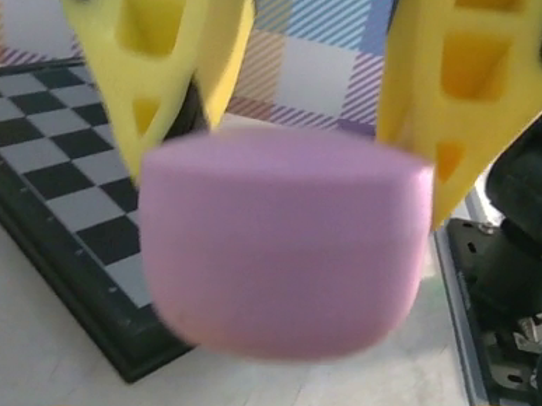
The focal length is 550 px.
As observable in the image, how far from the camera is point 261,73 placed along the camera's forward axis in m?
0.695

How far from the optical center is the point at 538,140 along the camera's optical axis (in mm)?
364

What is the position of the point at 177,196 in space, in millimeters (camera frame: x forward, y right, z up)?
(62, -10, 1)

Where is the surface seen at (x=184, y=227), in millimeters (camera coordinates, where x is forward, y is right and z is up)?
(61, -10, -3)

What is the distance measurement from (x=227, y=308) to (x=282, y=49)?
0.645 meters

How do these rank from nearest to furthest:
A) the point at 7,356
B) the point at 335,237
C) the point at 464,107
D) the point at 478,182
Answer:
the point at 335,237, the point at 464,107, the point at 7,356, the point at 478,182

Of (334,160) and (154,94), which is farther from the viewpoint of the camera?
(154,94)

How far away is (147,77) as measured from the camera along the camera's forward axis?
0.292ft

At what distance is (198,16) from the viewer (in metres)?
0.087

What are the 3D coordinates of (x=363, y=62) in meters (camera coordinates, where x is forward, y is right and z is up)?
(0.674, 0.112, 0.169)

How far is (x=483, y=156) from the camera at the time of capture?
87 millimetres

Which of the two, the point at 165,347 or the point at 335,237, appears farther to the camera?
the point at 165,347

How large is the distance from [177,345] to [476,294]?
24.1 centimetres

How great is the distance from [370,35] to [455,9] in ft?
1.972

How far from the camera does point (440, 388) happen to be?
0.360 meters

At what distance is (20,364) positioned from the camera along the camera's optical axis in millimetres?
316

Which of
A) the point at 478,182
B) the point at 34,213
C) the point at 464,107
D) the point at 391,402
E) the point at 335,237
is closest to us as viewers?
the point at 335,237

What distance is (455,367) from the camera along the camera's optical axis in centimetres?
37.7

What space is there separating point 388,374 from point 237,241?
1.090 ft

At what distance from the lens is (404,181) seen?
0.062 metres

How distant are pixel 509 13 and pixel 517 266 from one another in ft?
1.147
